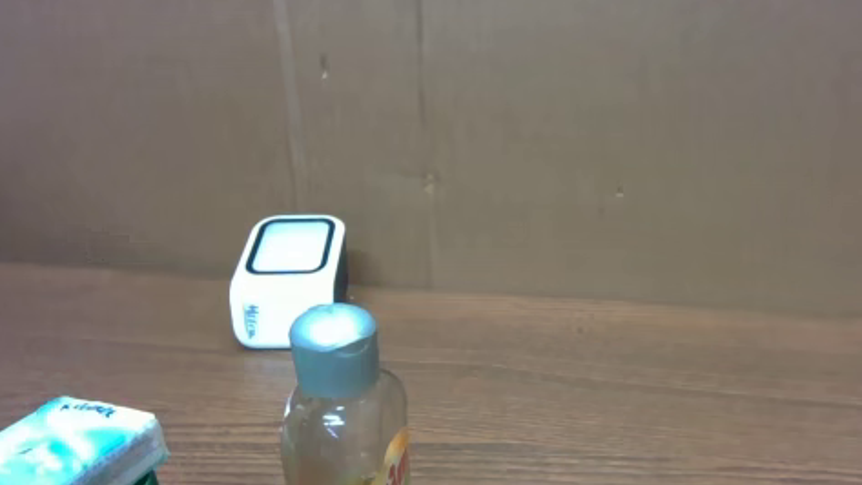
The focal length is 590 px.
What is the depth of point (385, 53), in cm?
56.1
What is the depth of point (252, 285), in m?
0.507
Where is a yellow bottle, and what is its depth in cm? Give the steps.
Pixel: (343, 434)
Endpoints: (287, 482), (409, 471)
Size in the image = √((409 - 287)² + (482 - 471)²) = 122 px
Real size ≈ 4.6 cm
Depth = focal length × real size / size in the image = 590 × 4.6 / 122 = 22.2 cm
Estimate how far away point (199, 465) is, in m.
0.383
